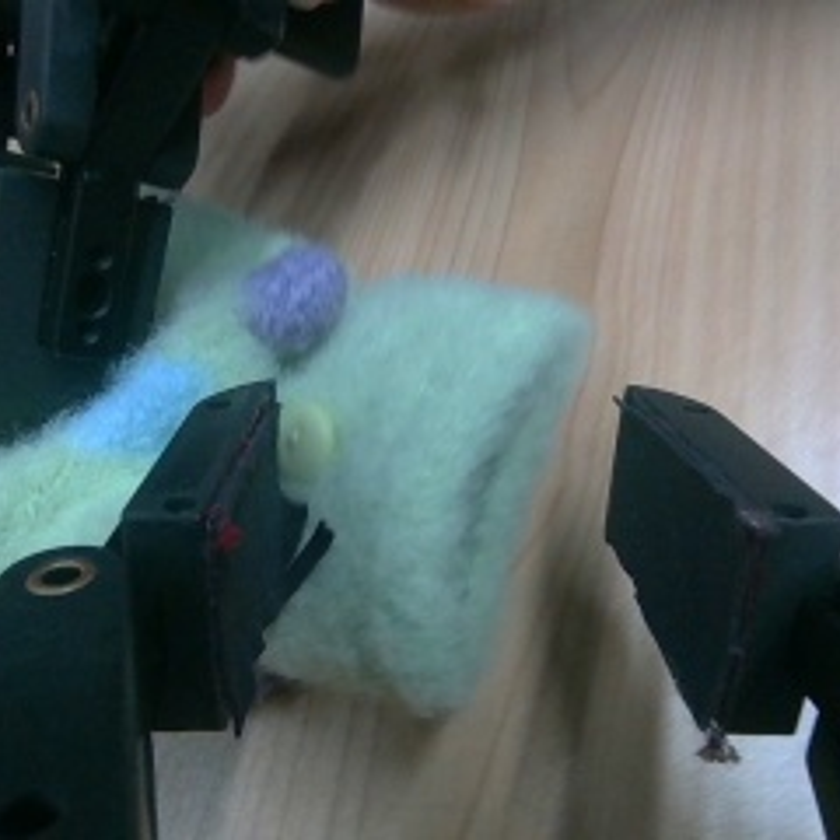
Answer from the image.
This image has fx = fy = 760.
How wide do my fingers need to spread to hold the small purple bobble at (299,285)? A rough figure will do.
A gripper closing on the small purple bobble at (299,285) needs an opening of about 2 cm.

